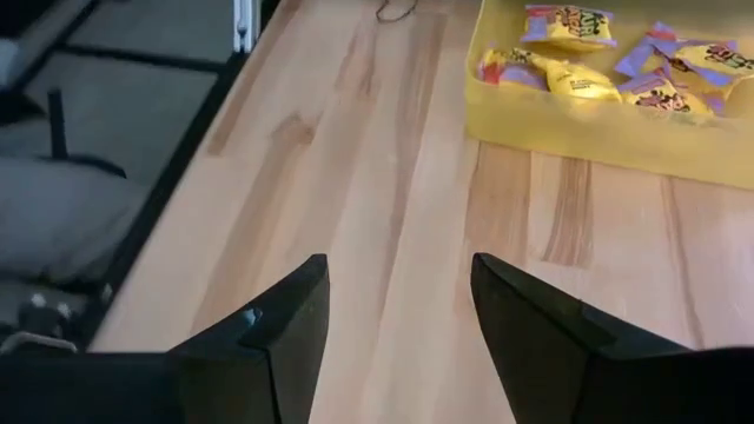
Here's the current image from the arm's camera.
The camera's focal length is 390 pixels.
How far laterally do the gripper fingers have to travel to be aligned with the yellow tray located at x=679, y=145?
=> Looks like 19.2 cm right.
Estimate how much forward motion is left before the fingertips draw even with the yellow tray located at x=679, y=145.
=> Still 15.6 cm.
